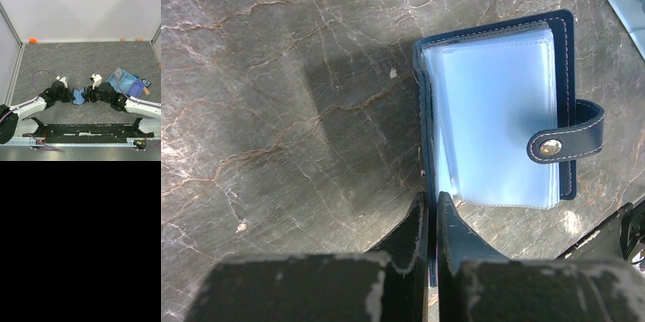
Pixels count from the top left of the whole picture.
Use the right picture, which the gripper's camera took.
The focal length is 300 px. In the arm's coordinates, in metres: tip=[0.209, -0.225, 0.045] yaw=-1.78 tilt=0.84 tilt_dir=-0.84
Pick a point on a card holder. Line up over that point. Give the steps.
Card holder: pixel (500, 112)
Spot straight below the gripper: (398, 179)
Gap right in the picture ≈ 0.019 m
Gap up in the picture ≈ 0.044 m
Picture right, in the arm's axes = (cos(yaw), sin(yaw)) = (cos(-1.78), sin(-1.78)) = (-0.208, -0.978)
Picture up, in the arm's axes = (-sin(yaw), cos(yaw)) = (0.978, -0.208)
Move = gap right * picture right + gap up * picture up = 0.019 * (-0.208, -0.978) + 0.044 * (0.978, -0.208) = (0.039, -0.028) m
Goal = tip + move = (0.209, -0.225) + (0.039, -0.028) = (0.248, -0.253) m
Length of the move = sqrt(0.039^2 + (-0.028)^2) = 0.048 m
Lined up to begin with (within 0.02 m)? 0.048 >= 0.02, so no
